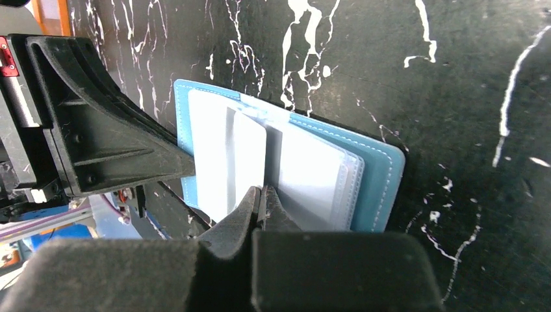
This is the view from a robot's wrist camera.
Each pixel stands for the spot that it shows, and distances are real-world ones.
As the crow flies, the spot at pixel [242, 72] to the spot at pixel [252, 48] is 16 mm.
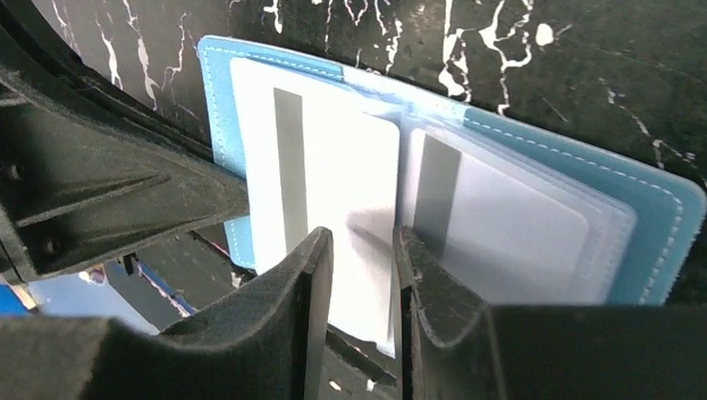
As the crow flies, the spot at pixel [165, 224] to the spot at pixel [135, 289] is 214 mm.
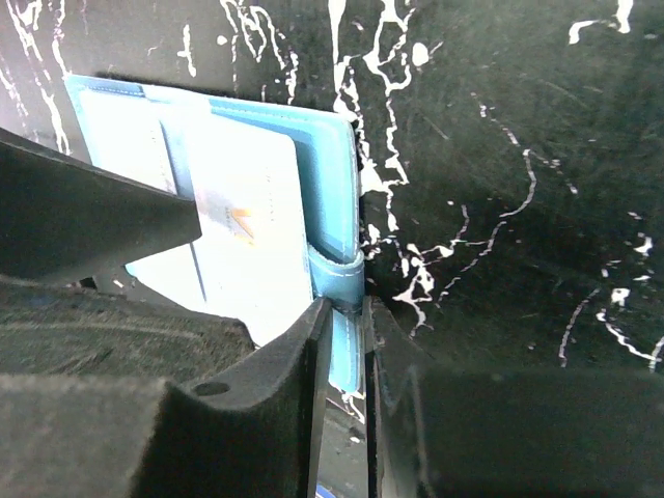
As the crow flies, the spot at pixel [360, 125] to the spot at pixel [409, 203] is 26 mm.
